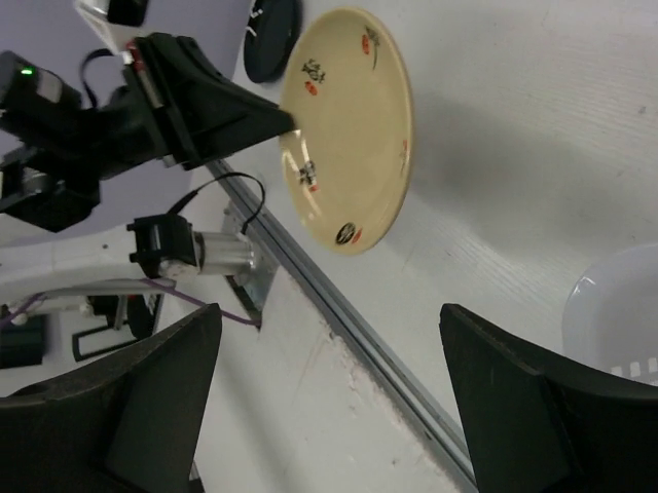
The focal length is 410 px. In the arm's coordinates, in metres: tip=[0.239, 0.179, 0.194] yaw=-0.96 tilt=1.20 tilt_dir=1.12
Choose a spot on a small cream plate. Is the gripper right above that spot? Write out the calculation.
Small cream plate: pixel (345, 97)
Going straight down, the gripper lands at: (565, 301)
Offset right in the image ≈ -0.075 m
Offset up in the image ≈ 0.138 m
Image right, in the arm's axes = (cos(yaw), sin(yaw)) = (cos(-0.96), sin(-0.96)) = (0.574, -0.819)
Image up, in the arm's axes = (-sin(yaw), cos(yaw)) = (0.819, 0.574)
Move = offset right × image right + offset up × image up = -0.075 × (0.574, -0.819) + 0.138 × (0.819, 0.574) = (0.070, 0.141) m
Goal = tip + move = (0.239, 0.179) + (0.070, 0.141) = (0.309, 0.320) m
Length of the move = √(0.070² + 0.141²) = 0.157 m
Lined up (within 0.02 m)? 0.157 ≥ 0.02, so no
